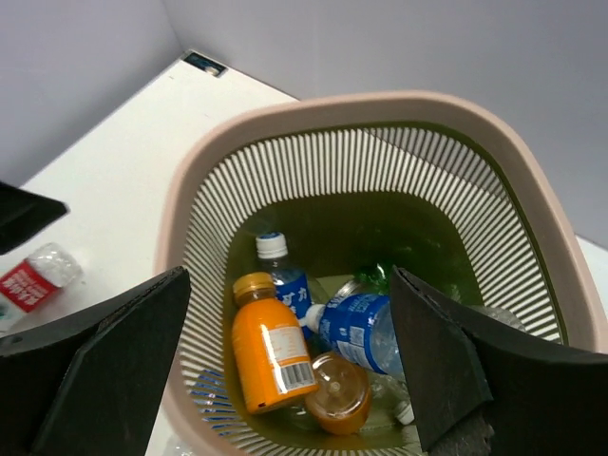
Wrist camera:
**Question:** Poking the bin located at (416,180) so it moves toward the image's vertical centre line: right or left side?
**Answer:** right

**Question:** Suppose the gripper picks items starting from the bottom of the frame and working up. Which of the orange bottle located at (273,360) or the blue-labelled bottle located at (298,290) does it pick first?
**Answer:** the orange bottle

**Question:** Suppose the image is mirrored across its horizontal midline. Is the bin located at (416,180) then left or right of centre?
**Answer:** right

